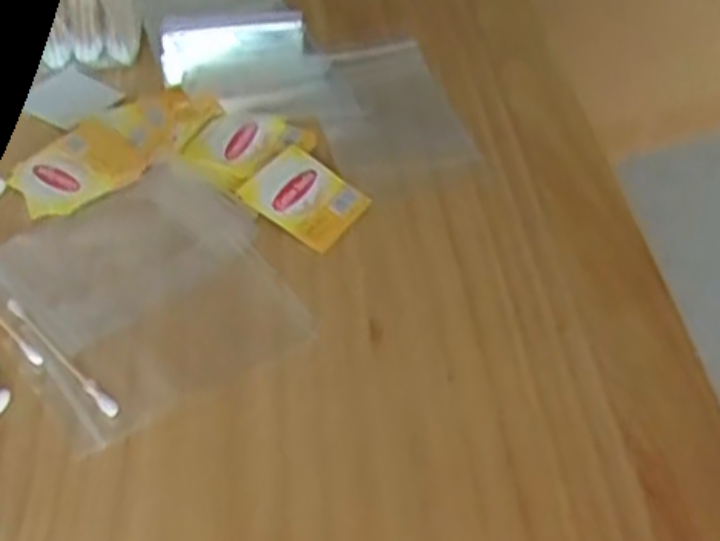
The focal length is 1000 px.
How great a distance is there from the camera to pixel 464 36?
1.851ft

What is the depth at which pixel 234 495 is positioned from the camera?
33.7 centimetres

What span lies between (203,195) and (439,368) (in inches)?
5.37

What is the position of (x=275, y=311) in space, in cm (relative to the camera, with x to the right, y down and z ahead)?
(-3.3, 1.6, 39.3)

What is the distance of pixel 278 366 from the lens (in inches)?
14.84

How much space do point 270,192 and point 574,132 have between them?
164mm

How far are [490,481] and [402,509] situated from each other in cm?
3.2

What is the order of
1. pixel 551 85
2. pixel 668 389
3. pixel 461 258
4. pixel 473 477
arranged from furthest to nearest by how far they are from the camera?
1. pixel 551 85
2. pixel 461 258
3. pixel 668 389
4. pixel 473 477

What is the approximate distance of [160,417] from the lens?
359 mm

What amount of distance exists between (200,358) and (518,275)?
136mm

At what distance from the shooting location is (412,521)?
1.084ft

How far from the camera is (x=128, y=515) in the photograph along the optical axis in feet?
1.09

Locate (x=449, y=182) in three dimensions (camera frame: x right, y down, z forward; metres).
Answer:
(0.041, -0.041, 0.458)

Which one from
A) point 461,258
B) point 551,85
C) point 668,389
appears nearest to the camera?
point 668,389

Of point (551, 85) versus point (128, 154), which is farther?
point (551, 85)

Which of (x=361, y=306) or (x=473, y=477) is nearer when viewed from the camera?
(x=473, y=477)

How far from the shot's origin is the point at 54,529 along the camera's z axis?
32.7 cm

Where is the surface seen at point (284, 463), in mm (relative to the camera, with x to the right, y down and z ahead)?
(-26, 67, 346)

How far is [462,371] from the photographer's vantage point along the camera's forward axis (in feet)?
1.24

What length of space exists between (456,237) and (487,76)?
0.13 m

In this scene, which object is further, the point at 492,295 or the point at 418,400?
the point at 492,295

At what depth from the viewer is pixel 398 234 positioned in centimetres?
43.5

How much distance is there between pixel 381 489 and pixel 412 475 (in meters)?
0.01
